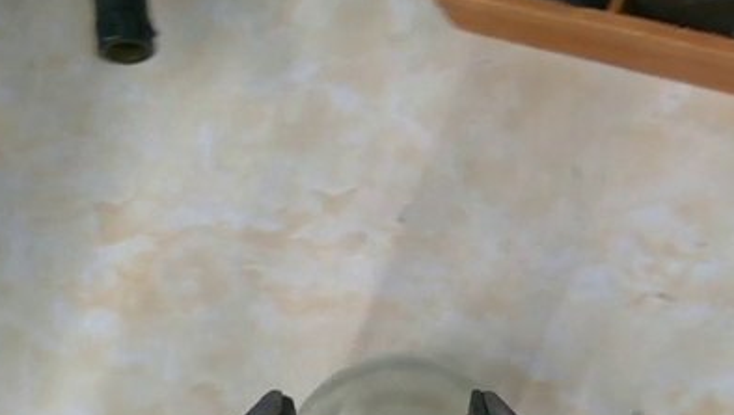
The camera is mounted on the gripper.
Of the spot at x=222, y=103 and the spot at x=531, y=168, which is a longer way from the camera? spot at x=222, y=103
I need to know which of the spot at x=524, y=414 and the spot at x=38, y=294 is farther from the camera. spot at x=38, y=294
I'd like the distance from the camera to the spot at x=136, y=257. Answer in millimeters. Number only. 488
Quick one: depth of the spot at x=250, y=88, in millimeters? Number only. 478
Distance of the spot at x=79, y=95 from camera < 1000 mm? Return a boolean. True
